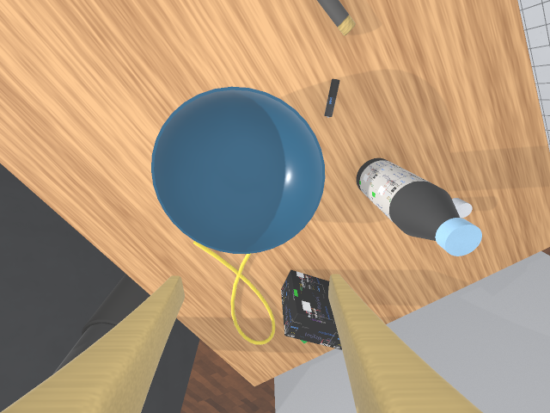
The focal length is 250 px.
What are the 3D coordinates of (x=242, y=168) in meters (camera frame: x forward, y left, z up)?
(0.359, 0.046, 0.054)

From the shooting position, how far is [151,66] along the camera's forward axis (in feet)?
1.015

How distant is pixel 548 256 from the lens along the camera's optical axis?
1.704ft

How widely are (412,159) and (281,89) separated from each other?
0.696 ft

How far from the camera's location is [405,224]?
0.836 ft

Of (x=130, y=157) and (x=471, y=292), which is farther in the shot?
(x=471, y=292)

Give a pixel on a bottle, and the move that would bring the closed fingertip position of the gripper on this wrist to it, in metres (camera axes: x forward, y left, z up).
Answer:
[417,206], offset (0.101, -0.146, 0.043)

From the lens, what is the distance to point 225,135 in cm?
33.9

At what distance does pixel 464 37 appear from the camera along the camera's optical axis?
1.016 feet

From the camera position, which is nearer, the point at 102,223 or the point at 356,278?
the point at 102,223

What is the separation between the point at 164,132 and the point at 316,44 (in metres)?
0.207

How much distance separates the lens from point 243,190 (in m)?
0.372

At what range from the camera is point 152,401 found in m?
0.591

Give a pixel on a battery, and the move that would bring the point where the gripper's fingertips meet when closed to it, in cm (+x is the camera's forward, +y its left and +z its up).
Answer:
(332, 97), offset (18.1, -8.3, 18.1)

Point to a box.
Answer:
(308,310)

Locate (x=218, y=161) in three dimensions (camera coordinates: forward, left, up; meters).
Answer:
(0.354, 0.078, 0.063)

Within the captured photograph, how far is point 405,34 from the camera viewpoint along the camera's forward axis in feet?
1.005

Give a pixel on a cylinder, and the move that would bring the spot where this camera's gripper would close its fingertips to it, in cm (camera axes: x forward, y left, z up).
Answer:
(462, 207), offset (23.7, -28.9, 4.2)

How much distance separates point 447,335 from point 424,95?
18.46 inches

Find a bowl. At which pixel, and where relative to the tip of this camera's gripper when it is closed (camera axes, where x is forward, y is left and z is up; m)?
(238,170), offset (0.220, 0.041, 0.094)

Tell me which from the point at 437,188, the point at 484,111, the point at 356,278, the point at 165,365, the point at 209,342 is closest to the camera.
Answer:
the point at 437,188

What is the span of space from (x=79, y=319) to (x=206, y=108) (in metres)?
0.559
